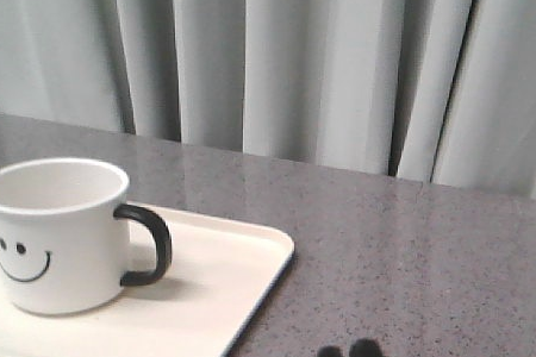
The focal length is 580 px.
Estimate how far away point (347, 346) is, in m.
0.414
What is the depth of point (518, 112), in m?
0.660
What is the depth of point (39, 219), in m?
0.376
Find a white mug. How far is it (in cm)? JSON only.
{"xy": [75, 194], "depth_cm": 44.8}
